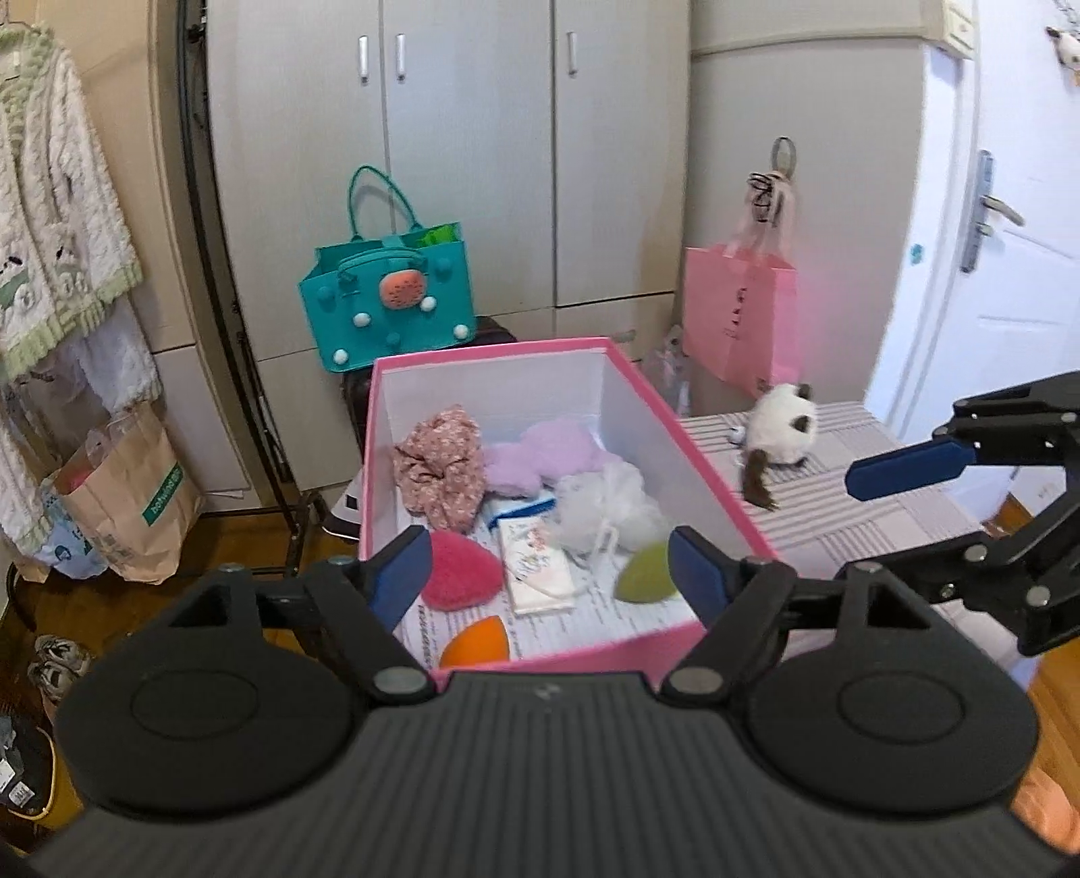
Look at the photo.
Q1. farther from camera: the orange sponge @ x=476, y=640 or the tissue pack?
A1. tissue pack

Q2. I need to know which of the floral scrunchie and the red sponge @ x=463, y=571 is farther from the camera.
A2. floral scrunchie

Q3. Find the true width of the tissue pack. I need it in cm. Roughly is fine. Digits only.
A3. 4

Q4. Which is the more faraway one, the pink box or the lilac plush?
A4. lilac plush

Q5. Work out how far the green sponge @ x=645, y=575 is from the camera's viewpoint. I need it in cm. Roughly is fine. Digits only.
A5. 33

